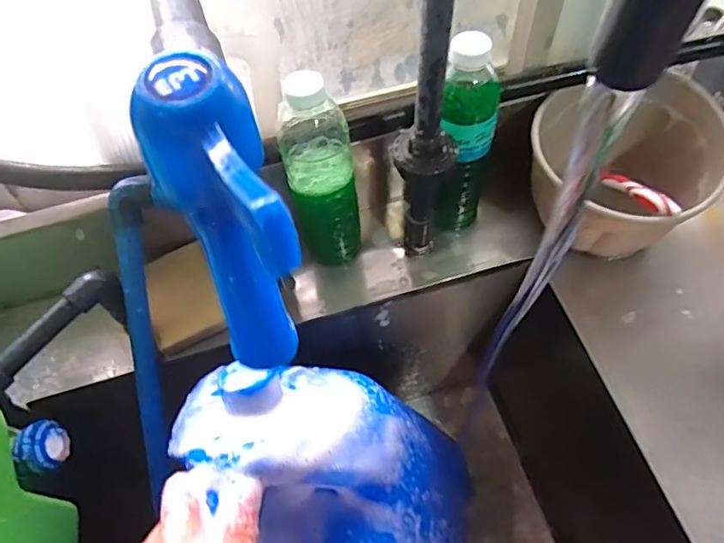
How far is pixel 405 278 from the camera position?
21.59 inches

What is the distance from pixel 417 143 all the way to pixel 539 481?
541mm

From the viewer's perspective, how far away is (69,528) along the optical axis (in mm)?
405

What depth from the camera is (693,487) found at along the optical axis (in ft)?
1.434

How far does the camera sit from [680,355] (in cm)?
49.5

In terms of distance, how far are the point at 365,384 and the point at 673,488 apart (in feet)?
0.895

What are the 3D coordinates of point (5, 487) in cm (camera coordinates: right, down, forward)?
(-23.2, 14.0, 34.6)

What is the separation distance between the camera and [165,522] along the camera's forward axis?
29.1 cm

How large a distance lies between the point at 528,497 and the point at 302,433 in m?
0.555

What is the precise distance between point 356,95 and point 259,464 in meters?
0.467

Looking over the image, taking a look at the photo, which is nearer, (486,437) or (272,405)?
(272,405)

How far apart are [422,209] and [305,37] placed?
0.227 m

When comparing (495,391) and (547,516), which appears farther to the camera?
(495,391)

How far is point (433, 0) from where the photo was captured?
32.1cm

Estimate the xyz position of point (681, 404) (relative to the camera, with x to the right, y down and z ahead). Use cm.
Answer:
(28.0, 11.7, 47.6)

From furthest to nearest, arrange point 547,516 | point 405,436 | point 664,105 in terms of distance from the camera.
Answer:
point 547,516 → point 664,105 → point 405,436

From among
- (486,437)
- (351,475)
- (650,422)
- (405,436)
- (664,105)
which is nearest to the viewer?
(351,475)

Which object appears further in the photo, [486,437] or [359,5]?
[486,437]

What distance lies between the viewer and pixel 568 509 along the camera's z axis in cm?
70.3

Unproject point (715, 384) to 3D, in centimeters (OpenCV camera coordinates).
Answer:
(31.3, 10.0, 48.1)

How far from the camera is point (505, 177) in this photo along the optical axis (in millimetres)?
581

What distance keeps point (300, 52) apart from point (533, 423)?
56.0cm

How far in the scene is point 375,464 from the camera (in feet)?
1.136
